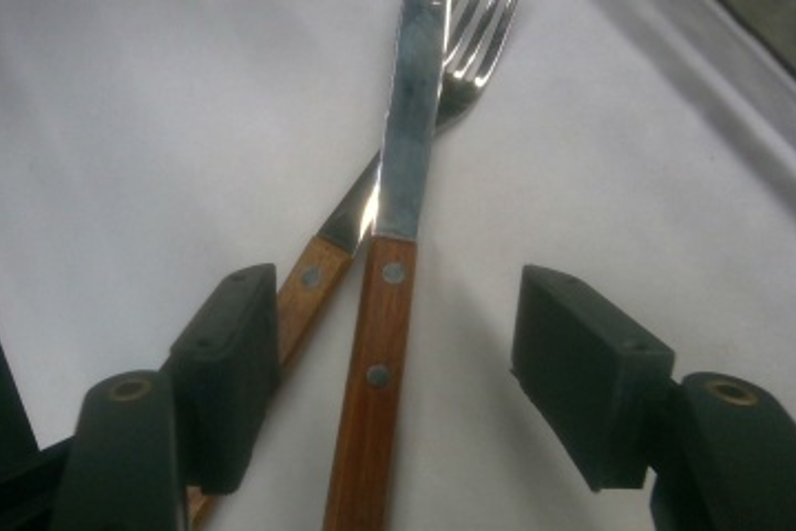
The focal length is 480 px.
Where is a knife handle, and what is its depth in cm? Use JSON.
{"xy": [361, 470], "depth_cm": 12.1}
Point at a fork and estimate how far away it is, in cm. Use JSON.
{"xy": [472, 60], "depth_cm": 14.4}
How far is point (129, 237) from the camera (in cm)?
15.9
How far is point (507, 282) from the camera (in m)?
0.134
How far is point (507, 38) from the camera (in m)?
0.146
